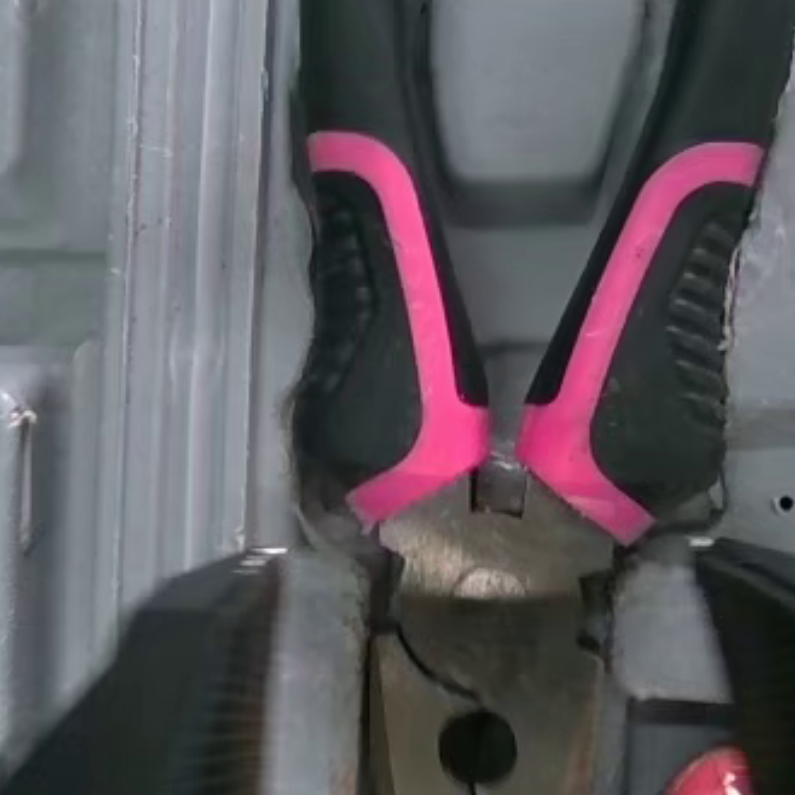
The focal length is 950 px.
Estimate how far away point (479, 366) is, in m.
0.112
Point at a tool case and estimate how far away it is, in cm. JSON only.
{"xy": [10, 228], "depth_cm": 13.1}
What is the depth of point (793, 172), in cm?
10.9
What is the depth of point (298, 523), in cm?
11.8
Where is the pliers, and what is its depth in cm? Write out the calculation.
Location: (486, 631)
Edge pixels: (293, 423), (723, 442)
Apparent size = √((723 − 293)² + (442 − 423)²) = 430 px
Real size ≈ 4.9 cm
Depth = focal length × real size / apparent size = 950 × 4.9 / 430 = 10.8 cm
